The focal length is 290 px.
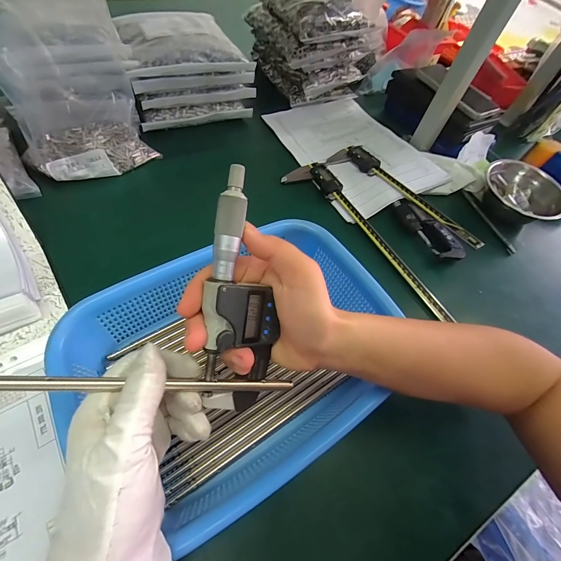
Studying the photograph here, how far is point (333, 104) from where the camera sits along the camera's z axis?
59.7 centimetres

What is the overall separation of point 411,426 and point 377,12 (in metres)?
0.723

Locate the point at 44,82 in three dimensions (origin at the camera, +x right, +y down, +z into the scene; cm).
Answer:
(-29.3, -24.6, 36.7)

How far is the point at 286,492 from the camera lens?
0.271m

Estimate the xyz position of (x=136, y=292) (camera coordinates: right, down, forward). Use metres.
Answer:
(-0.139, 0.011, 0.285)

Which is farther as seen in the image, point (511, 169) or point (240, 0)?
point (240, 0)

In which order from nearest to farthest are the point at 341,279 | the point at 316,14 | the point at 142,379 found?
1. the point at 142,379
2. the point at 341,279
3. the point at 316,14

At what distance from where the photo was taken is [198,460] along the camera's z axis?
0.853 feet

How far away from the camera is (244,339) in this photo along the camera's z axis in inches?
7.64

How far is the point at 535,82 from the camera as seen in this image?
1.833 feet

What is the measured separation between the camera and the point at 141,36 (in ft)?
1.443

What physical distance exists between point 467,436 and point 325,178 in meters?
0.384

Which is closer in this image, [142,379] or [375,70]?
[142,379]

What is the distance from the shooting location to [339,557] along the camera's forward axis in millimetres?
247

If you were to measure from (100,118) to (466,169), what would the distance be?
22.29 inches

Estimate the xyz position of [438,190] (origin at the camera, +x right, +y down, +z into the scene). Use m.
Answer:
(0.263, -0.149, 0.490)

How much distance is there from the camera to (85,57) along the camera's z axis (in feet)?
1.264

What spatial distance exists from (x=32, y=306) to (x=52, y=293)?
30 millimetres

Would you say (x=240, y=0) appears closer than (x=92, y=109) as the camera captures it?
No

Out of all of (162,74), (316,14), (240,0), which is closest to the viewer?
(162,74)

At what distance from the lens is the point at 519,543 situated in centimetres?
51.5

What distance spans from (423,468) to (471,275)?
322 millimetres

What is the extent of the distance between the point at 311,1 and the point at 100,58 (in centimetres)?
35.8
